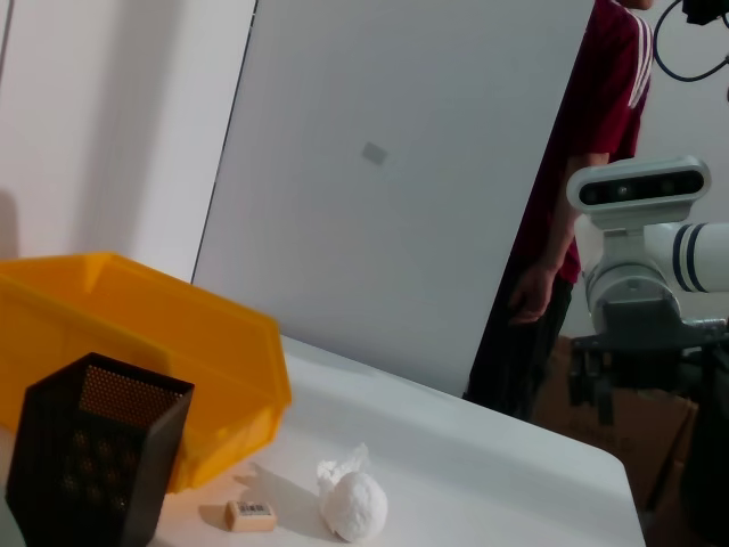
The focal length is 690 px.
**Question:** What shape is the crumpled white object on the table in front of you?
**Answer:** Roughly round, with a ragged tuft

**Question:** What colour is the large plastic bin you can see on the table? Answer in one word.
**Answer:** Orange

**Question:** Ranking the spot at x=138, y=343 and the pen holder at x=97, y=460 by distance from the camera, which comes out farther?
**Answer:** The spot at x=138, y=343

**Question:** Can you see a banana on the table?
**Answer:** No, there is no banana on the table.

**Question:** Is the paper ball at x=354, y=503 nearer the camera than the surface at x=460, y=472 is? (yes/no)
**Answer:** Yes

